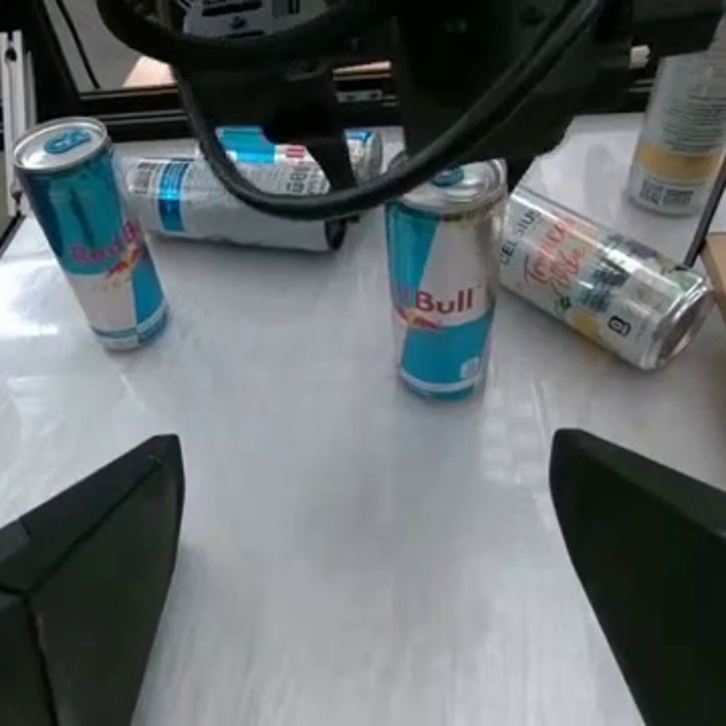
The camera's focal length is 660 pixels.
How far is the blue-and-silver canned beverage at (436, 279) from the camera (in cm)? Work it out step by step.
Real size ~ 4.8 cm
Opposite edges: (390, 279), (495, 279)
Size in the image = 495 - 390 = 105 px
Distance = focal length * real size / size in the image = 660 * 4.8 / 105 = 30.2 cm
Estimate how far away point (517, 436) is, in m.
0.343
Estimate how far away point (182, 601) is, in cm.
30.7
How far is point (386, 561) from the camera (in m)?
0.307
